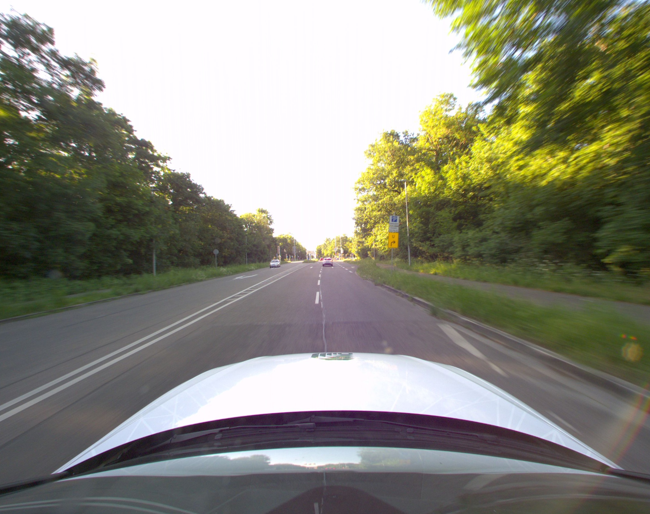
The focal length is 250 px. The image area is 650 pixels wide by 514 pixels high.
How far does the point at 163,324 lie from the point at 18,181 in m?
18.7

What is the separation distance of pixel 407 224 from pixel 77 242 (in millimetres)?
25081

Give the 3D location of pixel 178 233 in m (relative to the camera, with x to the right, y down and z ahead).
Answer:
(-17.30, -2.79, 30.37)

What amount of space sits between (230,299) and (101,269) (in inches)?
643

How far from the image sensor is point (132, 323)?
6.29m

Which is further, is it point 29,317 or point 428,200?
point 428,200

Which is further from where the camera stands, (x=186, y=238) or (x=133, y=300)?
(x=186, y=238)

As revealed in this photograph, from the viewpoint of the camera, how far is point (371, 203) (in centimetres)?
3394

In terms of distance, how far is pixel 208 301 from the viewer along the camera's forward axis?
9.33 m

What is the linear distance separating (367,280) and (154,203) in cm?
2036

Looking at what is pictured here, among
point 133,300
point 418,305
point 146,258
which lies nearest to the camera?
point 418,305

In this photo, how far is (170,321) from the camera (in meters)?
6.31

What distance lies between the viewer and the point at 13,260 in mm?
14273

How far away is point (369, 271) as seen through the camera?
18948mm

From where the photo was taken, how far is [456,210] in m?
20.7

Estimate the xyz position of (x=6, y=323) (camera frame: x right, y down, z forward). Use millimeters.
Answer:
(-9507, 1961, 7747)

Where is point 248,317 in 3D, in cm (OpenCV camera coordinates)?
(-195, 153, 651)

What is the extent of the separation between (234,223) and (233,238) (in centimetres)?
926

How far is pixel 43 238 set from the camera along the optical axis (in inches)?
581

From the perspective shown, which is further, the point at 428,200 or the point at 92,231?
the point at 428,200

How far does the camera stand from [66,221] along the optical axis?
15.7 m

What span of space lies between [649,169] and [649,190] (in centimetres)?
83

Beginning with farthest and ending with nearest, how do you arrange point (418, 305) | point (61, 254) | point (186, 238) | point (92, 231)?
1. point (186, 238)
2. point (92, 231)
3. point (61, 254)
4. point (418, 305)
